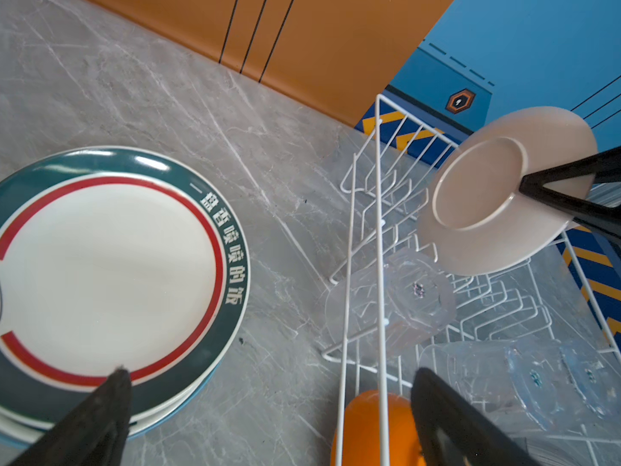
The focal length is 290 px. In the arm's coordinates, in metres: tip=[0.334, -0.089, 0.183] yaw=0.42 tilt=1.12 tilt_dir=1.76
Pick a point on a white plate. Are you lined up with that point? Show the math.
White plate: at (496, 192)
Spot straight below the gripper: (178, 415)
Offset right in the picture: about 0.242 m
Offset up in the picture: about 0.164 m
Picture right, in the arm's axes = (cos(yaw), sin(yaw)) = (cos(0.42), sin(0.42)) = (0.913, 0.408)
Picture up, in the arm's axes = (-sin(yaw), cos(yaw)) = (-0.408, 0.913)
Move = offset right * picture right + offset up * picture up = 0.242 * (0.913, 0.408) + 0.164 * (-0.408, 0.913) = (0.154, 0.248) m
Target = tip + move = (0.334, -0.089) + (0.154, 0.248) = (0.488, 0.159) m
Distance to move = sqrt(0.154^2 + 0.248^2) = 0.292 m
Lined up (within 0.02 m)? 0.292 >= 0.02, so no
